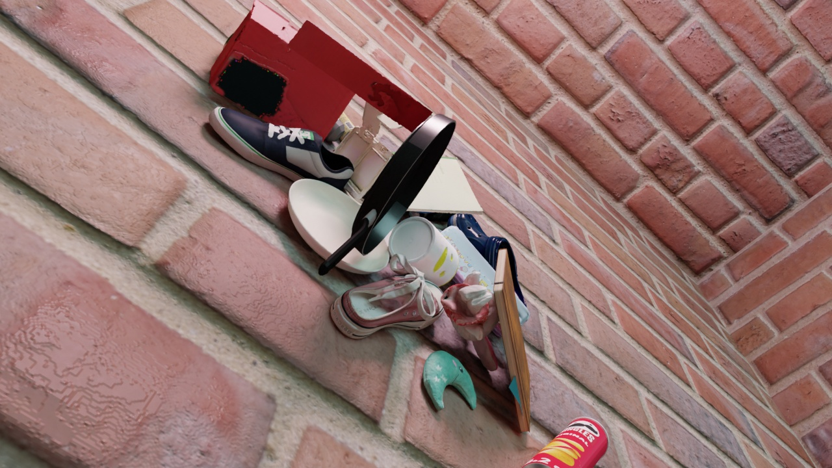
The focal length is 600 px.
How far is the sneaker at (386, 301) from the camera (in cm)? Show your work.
Opposite edges: (343, 334), (423, 273)
True span parallel to the image plane: about 14.1 cm
Span in the image = sqrt((423 - 343)^2 + (334 - 273)^2) = 101 px
Depth = focal length * true span / span in the image = 600 * 14.1 / 101 = 83.8 cm
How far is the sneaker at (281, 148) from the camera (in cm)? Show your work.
Opposite edges: (214, 130), (354, 168)
True span parallel to the image plane: about 22.4 cm
Span in the image = sqrt((354 - 214)^2 + (168 - 130)^2) = 145 px
Depth = focal length * true span / span in the image = 600 * 22.4 / 145 = 92.7 cm
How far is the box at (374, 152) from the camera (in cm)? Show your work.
Opposite edges: (408, 95), (345, 190)
True span parallel to the image plane: about 19.1 cm
Span in the image = sqrt((408 - 345)^2 + (190 - 95)^2) = 114 px
Depth = focal length * true span / span in the image = 600 * 19.1 / 114 = 100.5 cm
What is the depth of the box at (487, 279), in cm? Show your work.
Opposite edges: (441, 231), (522, 324)
True span parallel to the image plane: about 21.8 cm
Span in the image = sqrt((522 - 441)^2 + (324 - 231)^2) = 123 px
Depth = focal length * true span / span in the image = 600 * 21.8 / 123 = 106.3 cm
